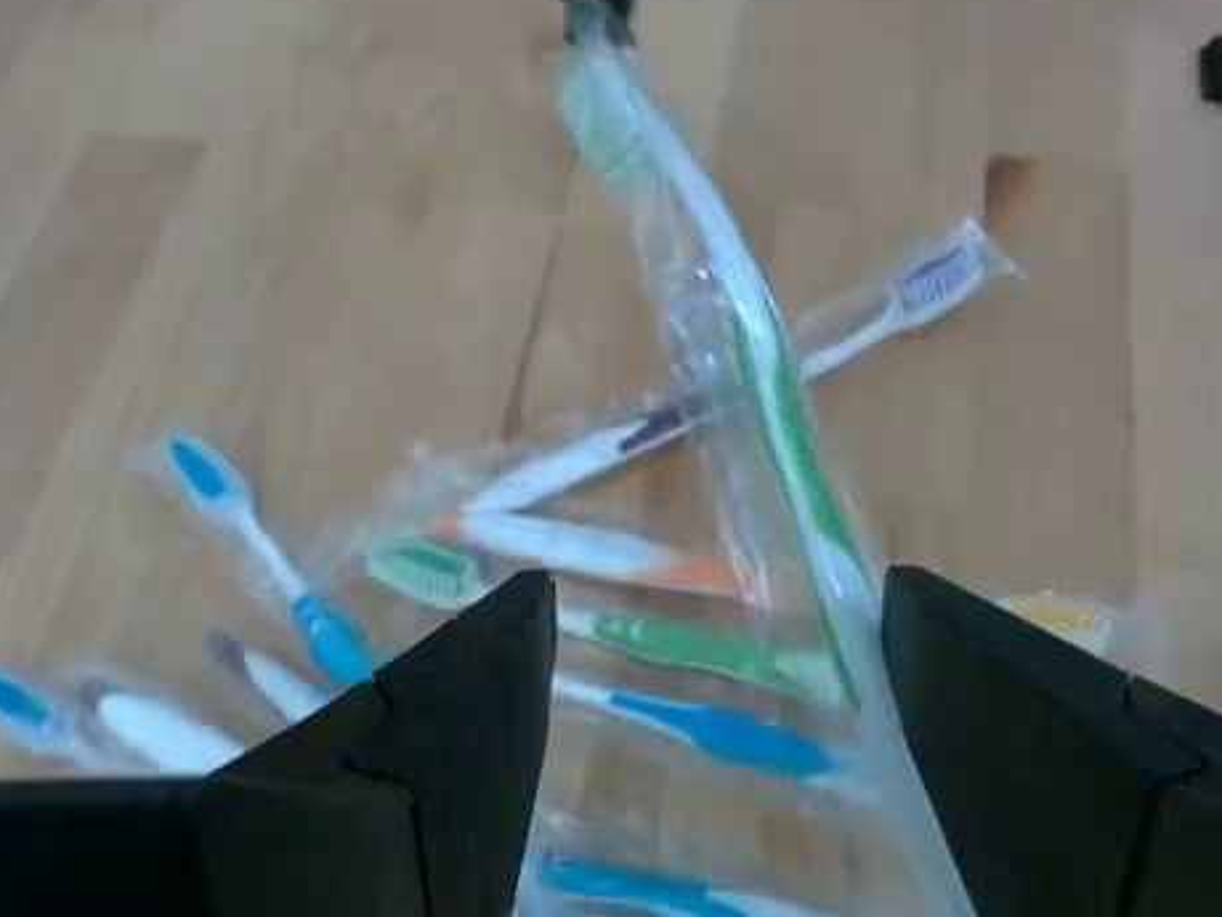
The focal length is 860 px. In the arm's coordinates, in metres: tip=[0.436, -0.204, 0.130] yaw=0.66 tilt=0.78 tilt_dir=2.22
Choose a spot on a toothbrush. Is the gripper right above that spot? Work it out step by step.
Toothbrush: at (216, 490)
Spot straight below the gripper: (670, 722)
Error right in the picture ≈ -0.134 m
Error up in the picture ≈ 0.067 m
Picture right, in the arm's axes = (cos(yaw), sin(yaw)) = (cos(0.66), sin(0.66)) = (0.790, 0.613)
Picture up, in the arm's axes = (-sin(yaw), cos(yaw)) = (-0.613, 0.790)
Move = error right × picture right + error up × picture up = -0.134 × (0.790, 0.613) + 0.067 × (-0.613, 0.790) = (-0.147, -0.029) m
Target = tip + move = (0.436, -0.204) + (-0.147, -0.029) = (0.289, -0.233) m
Distance to move = √((-0.147)² + (-0.029)²) = 0.150 m
Lined up (within 0.02 m)? 0.150 ≥ 0.02, so no
